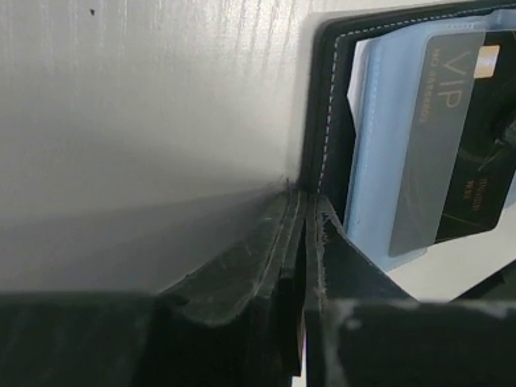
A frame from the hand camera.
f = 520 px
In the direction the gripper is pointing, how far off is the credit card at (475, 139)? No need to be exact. 4 cm.
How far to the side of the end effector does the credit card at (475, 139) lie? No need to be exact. 6 cm to the right.
